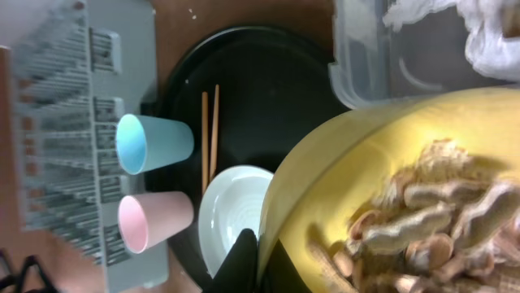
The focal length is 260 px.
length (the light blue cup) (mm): 103
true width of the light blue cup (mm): 66
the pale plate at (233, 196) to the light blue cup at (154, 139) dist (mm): 122
